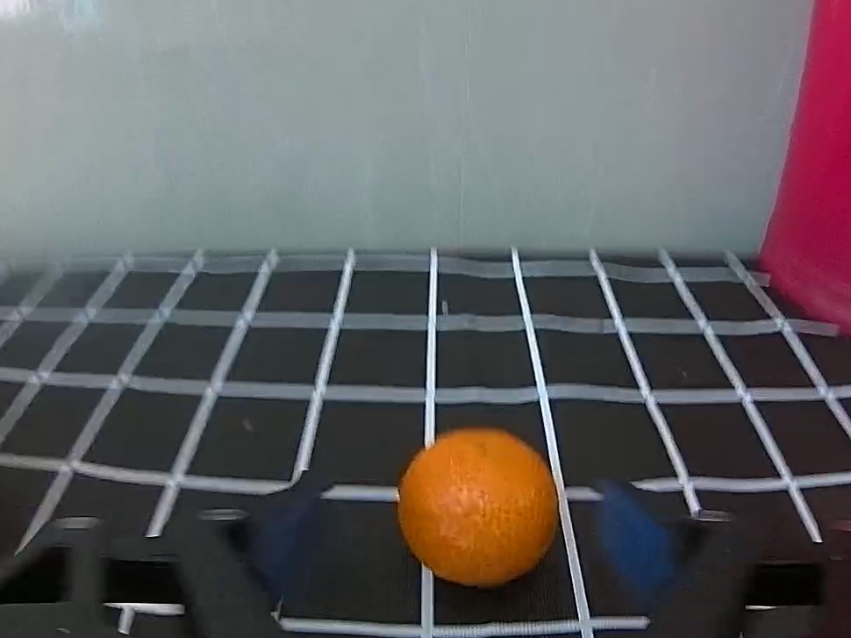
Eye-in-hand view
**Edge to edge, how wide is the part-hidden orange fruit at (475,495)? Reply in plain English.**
The estimated width of the part-hidden orange fruit at (475,495) is 3.8 centimetres.

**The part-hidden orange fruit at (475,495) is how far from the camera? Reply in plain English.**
The camera is separated from the part-hidden orange fruit at (475,495) by 14.4 centimetres.

